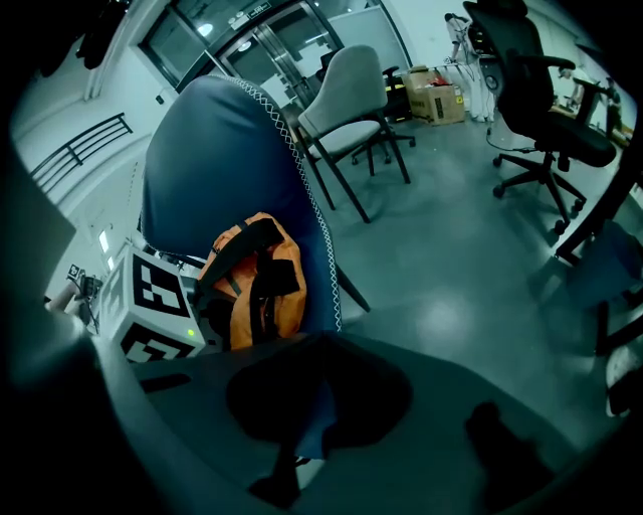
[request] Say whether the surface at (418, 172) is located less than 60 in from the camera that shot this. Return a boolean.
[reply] True
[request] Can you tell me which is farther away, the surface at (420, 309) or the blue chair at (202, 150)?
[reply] The surface at (420, 309) is the farther one.
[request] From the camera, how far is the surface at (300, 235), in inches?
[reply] Roughly 12 in from the viewpoint.
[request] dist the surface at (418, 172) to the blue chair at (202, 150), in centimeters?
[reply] It comes to 120 cm.
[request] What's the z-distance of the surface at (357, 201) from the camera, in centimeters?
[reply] That's 77 cm.
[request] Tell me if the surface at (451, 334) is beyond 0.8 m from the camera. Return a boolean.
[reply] False
